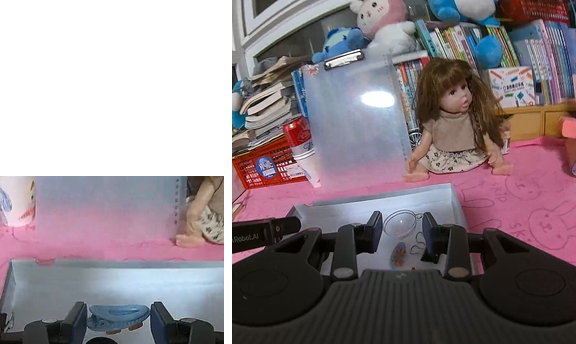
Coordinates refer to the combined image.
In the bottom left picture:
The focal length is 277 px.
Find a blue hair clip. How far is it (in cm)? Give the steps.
Location: (117, 317)
Edges: (118, 305), (118, 332)
Apparent span = 332 - 305 = 27 px
Actual span ~ 1.6 cm
Distance from the camera = focal length * actual span / apparent span = 277 * 1.6 / 27 = 16.4 cm
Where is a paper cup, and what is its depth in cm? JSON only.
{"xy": [14, 193], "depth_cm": 35.4}
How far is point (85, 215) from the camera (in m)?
0.385
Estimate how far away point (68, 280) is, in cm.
29.2
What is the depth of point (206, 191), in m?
0.416
